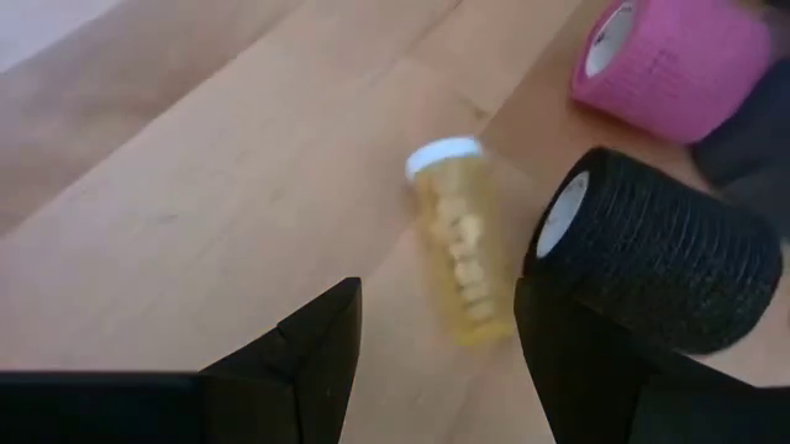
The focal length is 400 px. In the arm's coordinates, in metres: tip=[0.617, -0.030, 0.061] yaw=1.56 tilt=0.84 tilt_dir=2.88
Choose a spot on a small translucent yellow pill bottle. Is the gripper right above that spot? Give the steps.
Small translucent yellow pill bottle: pixel (459, 254)
Spot straight below the gripper: (404, 321)
Error right in the image ~ 0.017 m
Error up in the image ~ 0.022 m
Image right, in the arm's axes = (cos(yaw), sin(yaw)) = (cos(1.56), sin(1.56)) = (0.011, 1.000)
Image up, in the arm's axes = (-sin(yaw), cos(yaw)) = (-1.000, 0.011)
Move = error right * image right + error up * image up = 0.017 * (0.011, 1.000) + 0.022 * (-1.000, 0.011) = (-0.022, 0.017) m
Goal = tip + move = (0.617, -0.030) + (-0.022, 0.017) = (0.595, -0.013) m
Length of the move = sqrt((-0.022)**2 + 0.017**2) = 0.028 m
Lined up (within 0.02 m)? 0.028 >= 0.02, so no
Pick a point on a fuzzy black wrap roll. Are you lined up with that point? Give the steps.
Fuzzy black wrap roll: pixel (642, 242)
Spot straight below the gripper: (404, 321)
Error right in the image ~ 0.059 m
Error up in the image ~ 0.017 m
Image right, in the arm's axes = (cos(yaw), sin(yaw)) = (cos(1.56), sin(1.56)) = (0.011, 1.000)
Image up, in the arm's axes = (-sin(yaw), cos(yaw)) = (-1.000, 0.011)
Move = error right * image right + error up * image up = 0.059 * (0.011, 1.000) + 0.017 * (-1.000, 0.011) = (-0.016, 0.059) m
Goal = tip + move = (0.617, -0.030) + (-0.016, 0.059) = (0.601, 0.029) m
Length of the move = sqrt((-0.016)**2 + 0.059**2) = 0.061 m
Lined up (within 0.02 m)? 0.061 >= 0.02, so no
